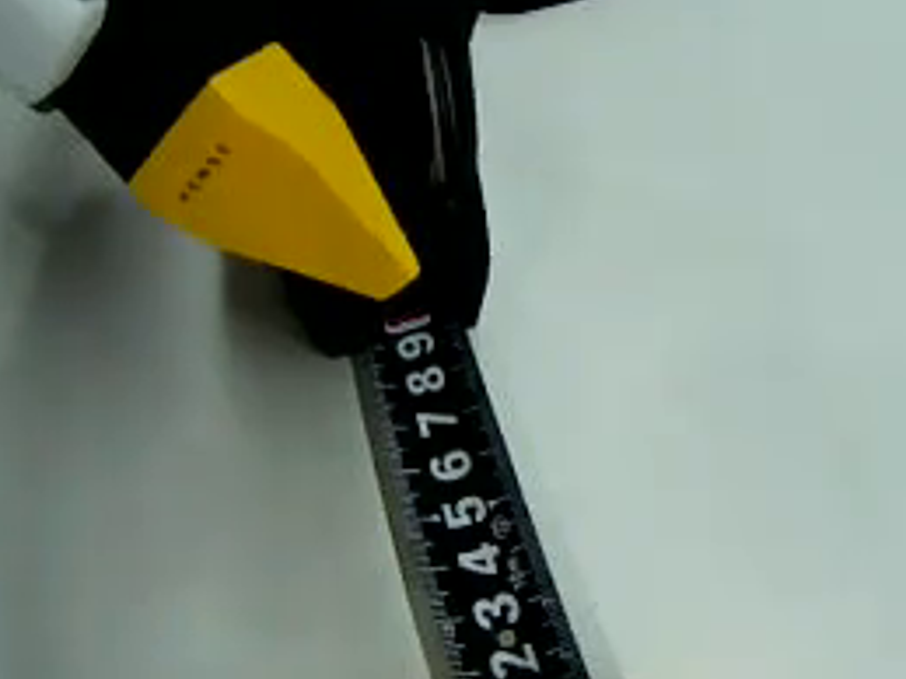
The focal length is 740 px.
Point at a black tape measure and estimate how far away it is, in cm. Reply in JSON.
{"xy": [484, 593], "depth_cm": 11.9}
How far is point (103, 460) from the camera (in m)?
0.144
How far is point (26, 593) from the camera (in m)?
0.126
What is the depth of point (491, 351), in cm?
16.5
